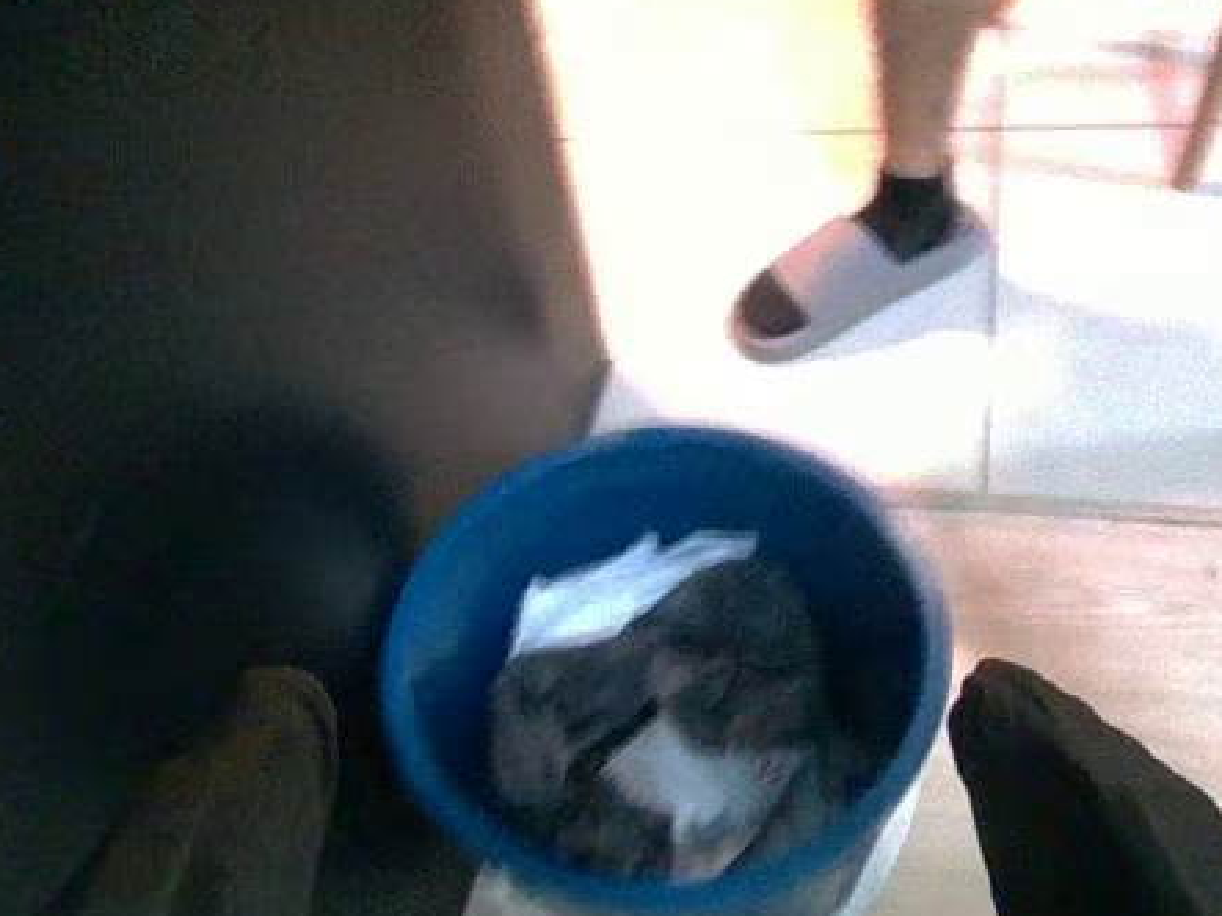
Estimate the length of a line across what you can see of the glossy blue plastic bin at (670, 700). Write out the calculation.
Actual size ≈ 28.1 cm
Edge pixels: (395, 611), (917, 780)
Size in pixels = sqrt((917 - 395)^2 + (780 - 611)^2) = 549 px
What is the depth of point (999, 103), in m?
1.176
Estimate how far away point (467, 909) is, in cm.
79.4
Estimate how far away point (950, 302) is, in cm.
102.9
